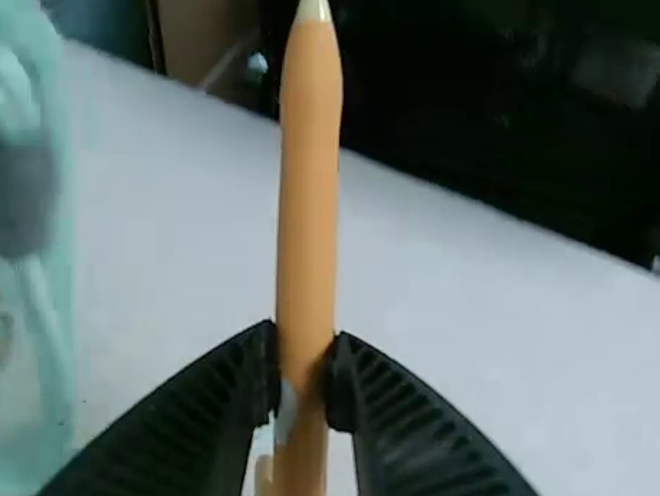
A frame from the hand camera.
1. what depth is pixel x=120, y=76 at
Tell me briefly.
Looks like 49.4 cm.
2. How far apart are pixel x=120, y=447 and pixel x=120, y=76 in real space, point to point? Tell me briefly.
~44.8 cm
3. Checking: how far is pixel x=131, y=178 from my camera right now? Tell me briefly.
Depth: 42.1 cm.
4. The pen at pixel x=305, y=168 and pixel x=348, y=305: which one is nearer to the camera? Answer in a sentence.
The pen at pixel x=305, y=168 is closest.
